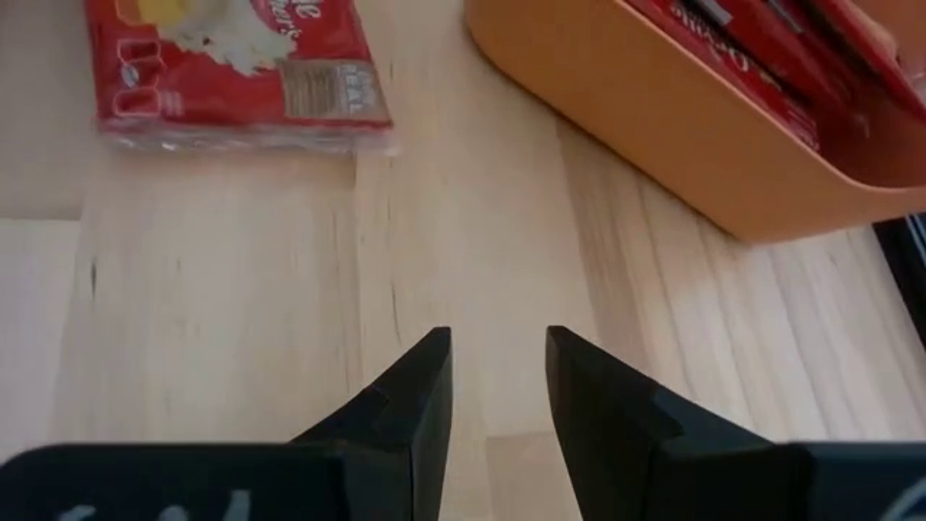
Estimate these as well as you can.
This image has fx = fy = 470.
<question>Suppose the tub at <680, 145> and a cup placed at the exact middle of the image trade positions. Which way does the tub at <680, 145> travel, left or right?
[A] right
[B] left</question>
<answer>[B] left</answer>
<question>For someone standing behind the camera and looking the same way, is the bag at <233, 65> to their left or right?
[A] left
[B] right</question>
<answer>[A] left</answer>
